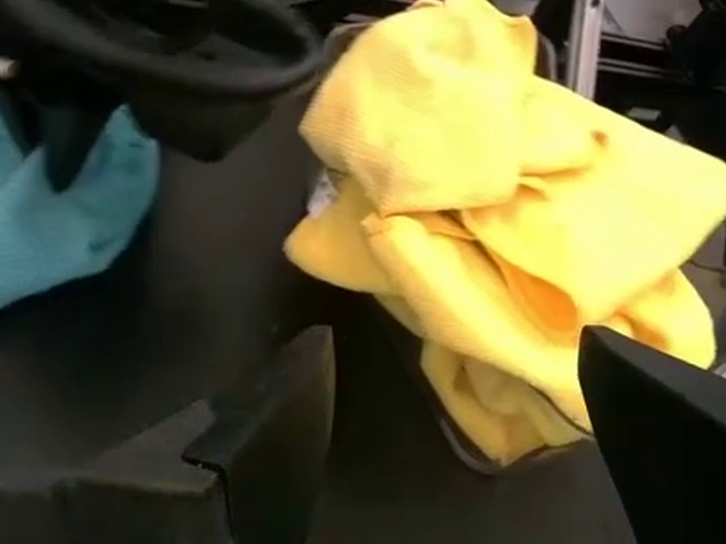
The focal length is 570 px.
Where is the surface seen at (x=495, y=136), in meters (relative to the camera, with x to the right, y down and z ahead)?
(0.058, -0.059, 0.244)

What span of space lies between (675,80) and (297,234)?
1.740 feet

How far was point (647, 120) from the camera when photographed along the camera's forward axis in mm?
632

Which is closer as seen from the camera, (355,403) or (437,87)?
(437,87)

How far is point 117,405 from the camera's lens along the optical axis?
0.902 feet

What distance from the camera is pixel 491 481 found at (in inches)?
12.18

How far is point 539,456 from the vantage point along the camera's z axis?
12.74 inches

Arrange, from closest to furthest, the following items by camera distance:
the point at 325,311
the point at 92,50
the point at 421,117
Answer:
the point at 92,50 < the point at 421,117 < the point at 325,311

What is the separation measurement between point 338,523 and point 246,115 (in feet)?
0.625

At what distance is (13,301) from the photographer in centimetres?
28.4

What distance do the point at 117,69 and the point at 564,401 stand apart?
0.201 meters

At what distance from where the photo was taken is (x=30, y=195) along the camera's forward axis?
0.934ft

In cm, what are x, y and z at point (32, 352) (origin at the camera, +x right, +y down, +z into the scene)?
(-15.3, 3.7, 27.7)

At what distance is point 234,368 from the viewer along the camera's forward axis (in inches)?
11.88

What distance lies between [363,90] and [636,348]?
180 mm

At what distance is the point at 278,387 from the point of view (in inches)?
3.09

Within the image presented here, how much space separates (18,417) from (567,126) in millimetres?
288

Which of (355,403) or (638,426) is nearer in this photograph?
(638,426)

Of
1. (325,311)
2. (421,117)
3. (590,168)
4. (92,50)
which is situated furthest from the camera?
(325,311)

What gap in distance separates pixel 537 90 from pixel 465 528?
231 mm

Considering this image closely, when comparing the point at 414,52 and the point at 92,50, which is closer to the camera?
the point at 92,50

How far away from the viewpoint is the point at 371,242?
9.08 inches

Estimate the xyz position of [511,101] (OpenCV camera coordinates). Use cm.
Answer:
(6.9, -7.9, 25.9)
